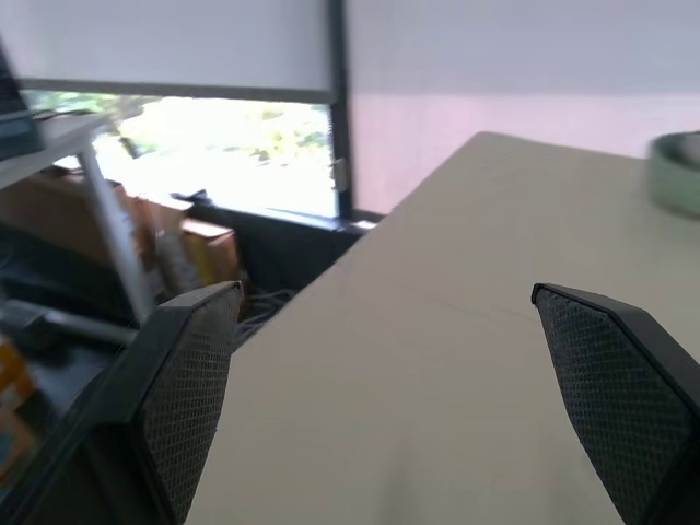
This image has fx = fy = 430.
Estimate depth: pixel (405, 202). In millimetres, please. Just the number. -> 497
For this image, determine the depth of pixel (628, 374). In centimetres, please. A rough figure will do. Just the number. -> 7
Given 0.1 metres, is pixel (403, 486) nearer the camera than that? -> nope
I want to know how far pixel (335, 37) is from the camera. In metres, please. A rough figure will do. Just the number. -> 0.88
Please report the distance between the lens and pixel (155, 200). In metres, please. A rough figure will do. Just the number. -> 1.25
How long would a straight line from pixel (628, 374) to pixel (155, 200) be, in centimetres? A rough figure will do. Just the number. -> 135
